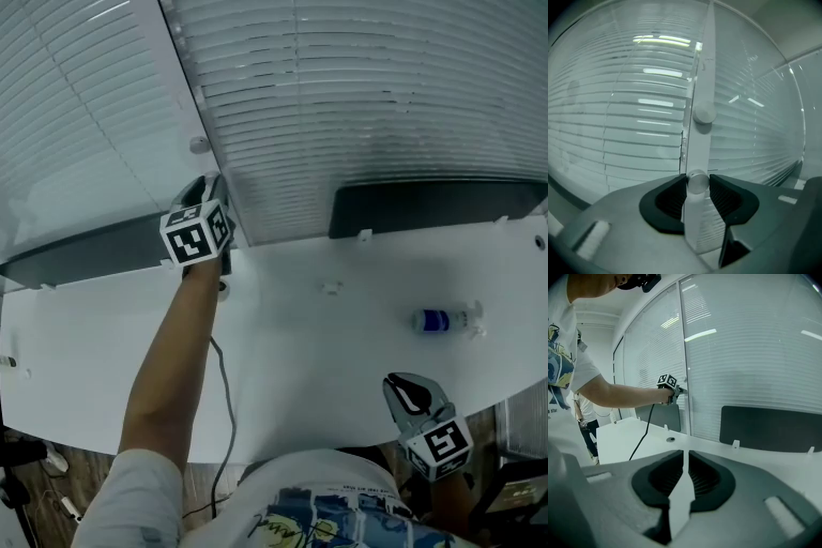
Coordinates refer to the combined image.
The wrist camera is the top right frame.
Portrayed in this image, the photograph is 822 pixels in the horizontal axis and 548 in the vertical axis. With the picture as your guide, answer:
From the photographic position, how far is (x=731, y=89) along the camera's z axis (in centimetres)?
14.7

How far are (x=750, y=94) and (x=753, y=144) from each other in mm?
136

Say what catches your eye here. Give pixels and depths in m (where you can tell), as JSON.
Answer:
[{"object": "small round knob", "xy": [698, 182], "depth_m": 0.097}, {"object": "white window post", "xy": [703, 69]}]

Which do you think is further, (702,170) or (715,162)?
(715,162)

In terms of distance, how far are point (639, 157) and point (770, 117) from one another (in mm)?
372

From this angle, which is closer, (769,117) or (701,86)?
(701,86)

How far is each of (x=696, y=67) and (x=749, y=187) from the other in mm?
190

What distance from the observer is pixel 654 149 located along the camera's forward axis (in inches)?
5.10

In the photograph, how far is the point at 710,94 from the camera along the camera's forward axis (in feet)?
0.363

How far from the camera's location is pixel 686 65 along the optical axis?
12.9 cm

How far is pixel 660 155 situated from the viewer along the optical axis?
131mm

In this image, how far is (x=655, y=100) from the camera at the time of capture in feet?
0.415

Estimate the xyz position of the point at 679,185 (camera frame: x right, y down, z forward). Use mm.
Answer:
(-8, 55, 84)

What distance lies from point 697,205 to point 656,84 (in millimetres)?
206

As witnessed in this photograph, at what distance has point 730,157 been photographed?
15.0 centimetres

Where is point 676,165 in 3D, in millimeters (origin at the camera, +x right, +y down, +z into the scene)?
(-15, 49, 135)

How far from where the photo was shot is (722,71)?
0.143m

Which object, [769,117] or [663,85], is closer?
[663,85]
